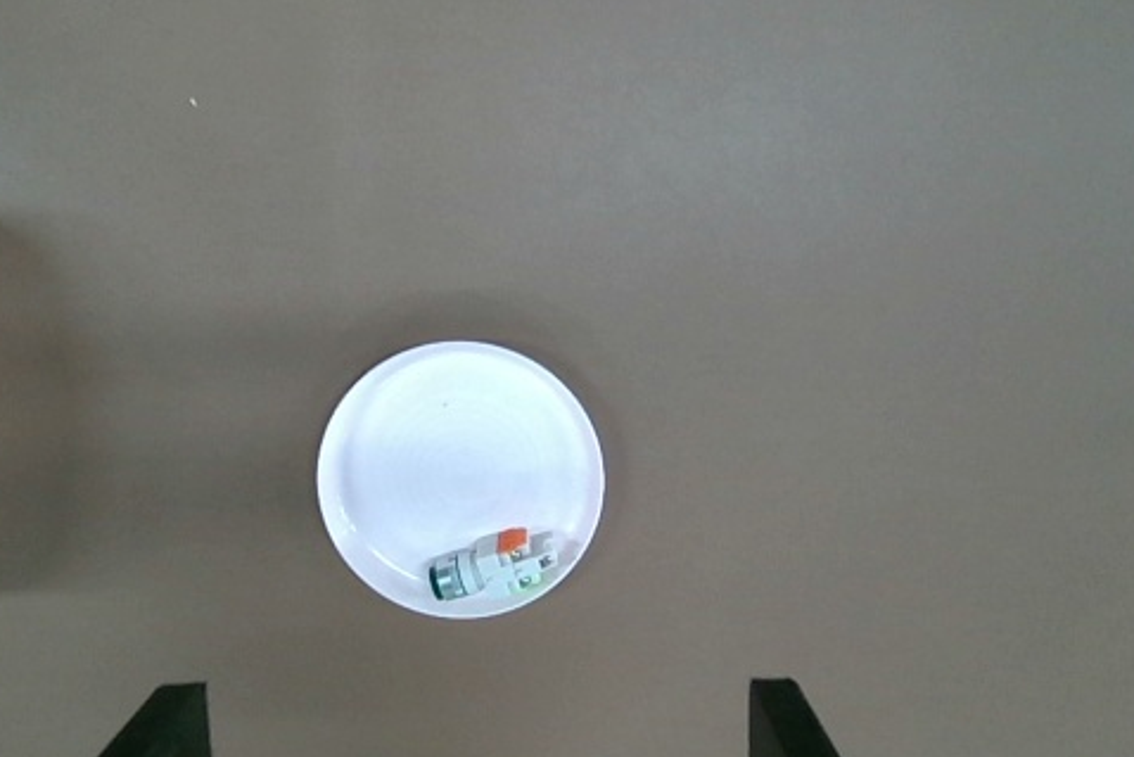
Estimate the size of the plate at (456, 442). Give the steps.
True span ~ 18.4 cm
Opposite edges: (319, 480), (603, 480)
Apparent span = 603 - 319 = 284 px
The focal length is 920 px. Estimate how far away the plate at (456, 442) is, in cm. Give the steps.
Distance = focal length * true span / apparent span = 920 * 18.4 / 284 = 59.6 cm
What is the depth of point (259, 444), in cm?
60.7
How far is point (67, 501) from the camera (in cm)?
61.2
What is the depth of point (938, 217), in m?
0.583
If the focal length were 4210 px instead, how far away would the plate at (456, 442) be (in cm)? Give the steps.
Distance = focal length * true span / apparent span = 4210 * 18.4 / 284 = 272.8 cm
